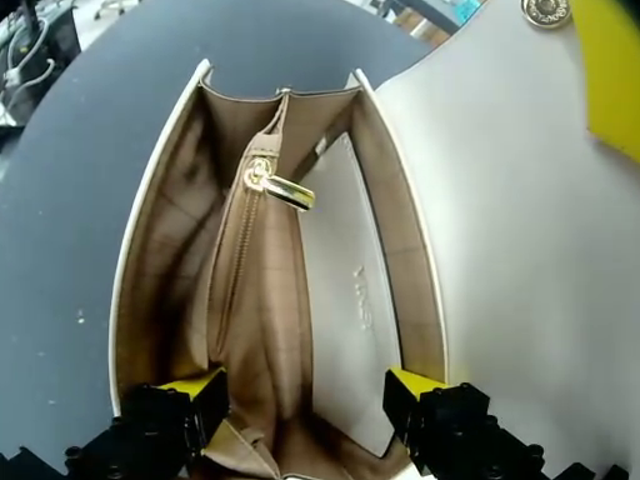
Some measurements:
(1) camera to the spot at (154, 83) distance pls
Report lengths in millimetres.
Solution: Maybe 187 millimetres.
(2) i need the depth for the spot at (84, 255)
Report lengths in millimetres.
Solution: About 136 millimetres.
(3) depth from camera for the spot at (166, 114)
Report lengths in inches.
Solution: Somewhere near 7.4 inches.
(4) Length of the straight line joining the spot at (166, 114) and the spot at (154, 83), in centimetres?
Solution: Best guess: 5.0 centimetres.
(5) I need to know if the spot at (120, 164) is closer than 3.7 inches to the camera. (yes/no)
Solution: No
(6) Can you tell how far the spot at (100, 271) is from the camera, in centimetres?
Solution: The camera is 14.0 centimetres from the spot at (100, 271).
